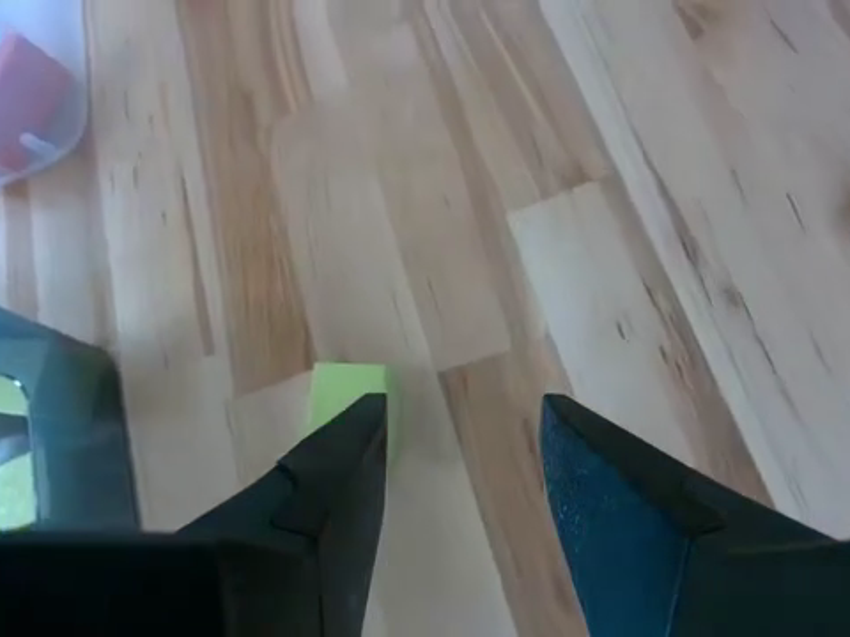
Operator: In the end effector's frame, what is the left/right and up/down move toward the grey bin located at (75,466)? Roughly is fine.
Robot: 14 cm to the left, 7 cm down
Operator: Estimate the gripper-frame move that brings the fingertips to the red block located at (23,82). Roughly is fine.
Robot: 20 cm to the left, 7 cm up, 20 cm forward
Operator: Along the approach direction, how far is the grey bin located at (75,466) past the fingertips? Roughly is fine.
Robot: 8 cm
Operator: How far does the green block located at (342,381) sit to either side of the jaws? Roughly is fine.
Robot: 4 cm to the left
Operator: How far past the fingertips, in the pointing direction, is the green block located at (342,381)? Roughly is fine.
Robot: 9 cm
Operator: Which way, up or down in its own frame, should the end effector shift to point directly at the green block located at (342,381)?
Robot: down
